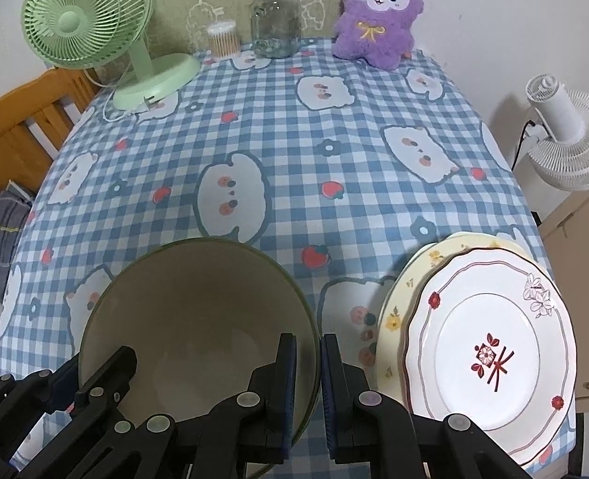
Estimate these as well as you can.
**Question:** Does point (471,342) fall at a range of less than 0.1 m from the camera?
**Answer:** No.

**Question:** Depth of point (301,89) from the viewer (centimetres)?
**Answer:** About 38.5 cm.

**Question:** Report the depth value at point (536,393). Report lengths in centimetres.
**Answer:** About 14.9 cm.

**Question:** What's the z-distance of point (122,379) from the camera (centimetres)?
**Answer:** About 11.4 cm.

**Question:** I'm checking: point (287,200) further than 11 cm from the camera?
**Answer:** Yes.

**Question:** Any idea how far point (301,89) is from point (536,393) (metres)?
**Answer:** About 0.460 m.

